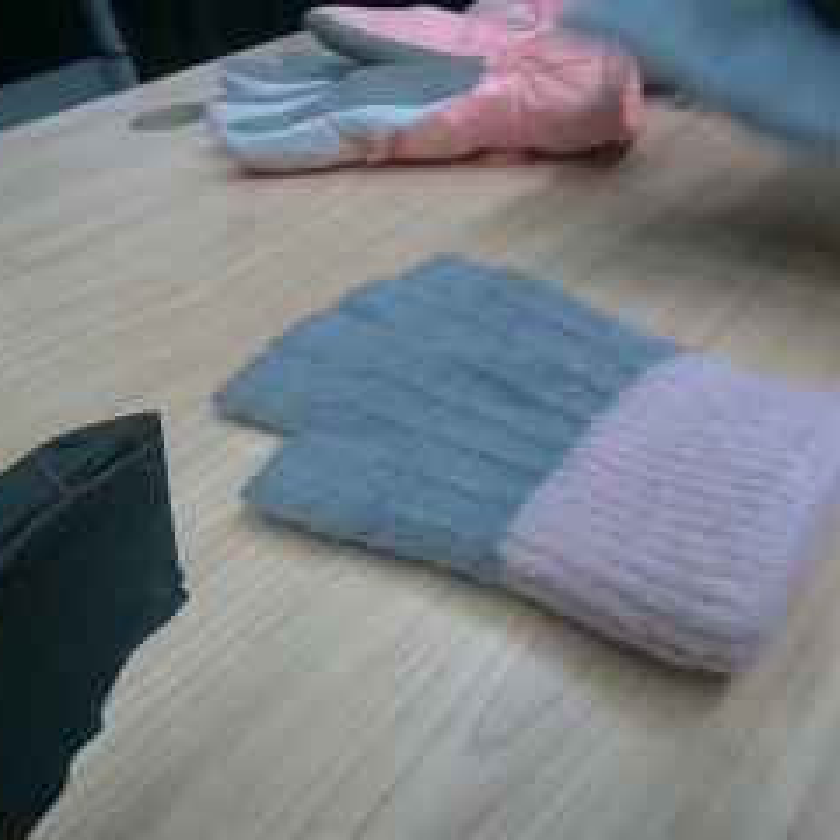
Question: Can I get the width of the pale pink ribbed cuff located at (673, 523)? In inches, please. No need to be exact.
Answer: Best guess: 2 in.

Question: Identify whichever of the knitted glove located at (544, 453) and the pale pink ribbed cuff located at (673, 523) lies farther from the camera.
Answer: The knitted glove is the farther one.

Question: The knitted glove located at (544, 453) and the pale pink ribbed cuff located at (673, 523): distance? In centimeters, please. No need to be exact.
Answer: Looks like 3 cm.

